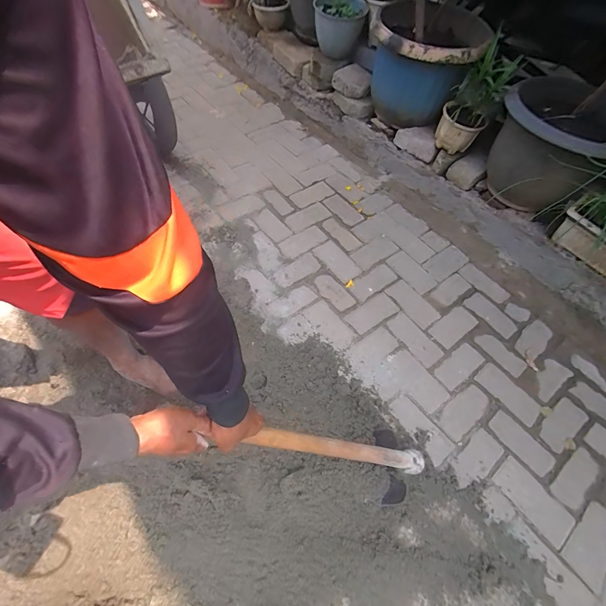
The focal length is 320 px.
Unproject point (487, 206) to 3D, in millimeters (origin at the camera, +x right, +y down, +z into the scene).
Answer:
(733, -380, 1259)

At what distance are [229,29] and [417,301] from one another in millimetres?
1952

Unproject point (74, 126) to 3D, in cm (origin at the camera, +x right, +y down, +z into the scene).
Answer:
(-12.6, -9.7, 17.6)

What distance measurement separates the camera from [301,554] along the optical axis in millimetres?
732

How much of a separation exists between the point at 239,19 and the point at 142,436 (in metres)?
2.227

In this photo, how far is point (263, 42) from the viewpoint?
168.7cm

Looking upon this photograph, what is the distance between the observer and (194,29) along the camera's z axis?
6.813ft

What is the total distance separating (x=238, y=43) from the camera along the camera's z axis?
6.125 feet

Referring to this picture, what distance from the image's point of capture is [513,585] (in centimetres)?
73.9

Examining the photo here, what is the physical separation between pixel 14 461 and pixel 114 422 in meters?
0.108

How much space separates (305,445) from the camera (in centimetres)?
57.9

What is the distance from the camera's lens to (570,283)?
1.133 m

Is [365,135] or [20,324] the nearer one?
[20,324]

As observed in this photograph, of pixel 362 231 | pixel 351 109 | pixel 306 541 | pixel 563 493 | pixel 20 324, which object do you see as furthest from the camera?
pixel 351 109

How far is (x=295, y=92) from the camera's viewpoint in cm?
170.1

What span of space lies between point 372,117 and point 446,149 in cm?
39.3

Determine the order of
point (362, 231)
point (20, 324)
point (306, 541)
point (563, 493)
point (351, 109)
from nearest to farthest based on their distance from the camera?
point (306, 541)
point (563, 493)
point (20, 324)
point (362, 231)
point (351, 109)

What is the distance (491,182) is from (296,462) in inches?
47.73

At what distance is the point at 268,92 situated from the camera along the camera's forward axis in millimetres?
1851

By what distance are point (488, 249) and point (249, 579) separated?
134.6cm

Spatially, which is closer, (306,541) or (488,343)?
(306,541)

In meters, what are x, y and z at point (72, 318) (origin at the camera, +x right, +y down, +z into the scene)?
(-0.493, 0.033, 0.679)

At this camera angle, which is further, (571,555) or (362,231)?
(362,231)
